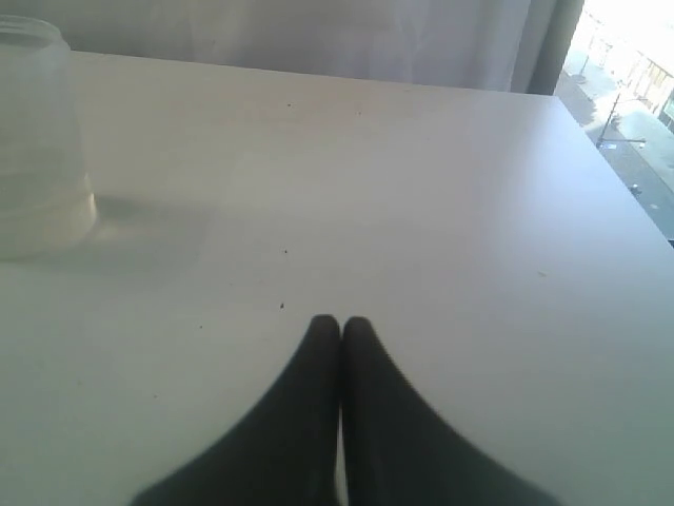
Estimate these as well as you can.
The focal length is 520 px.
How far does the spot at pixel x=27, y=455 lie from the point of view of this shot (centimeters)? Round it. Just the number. 26
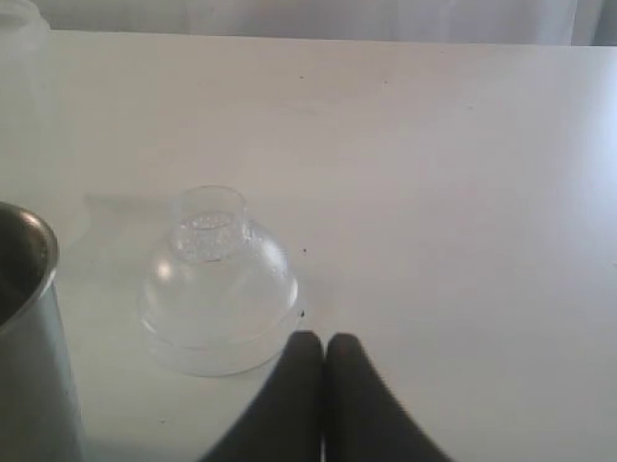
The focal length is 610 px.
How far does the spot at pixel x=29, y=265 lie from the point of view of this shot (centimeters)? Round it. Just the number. 23
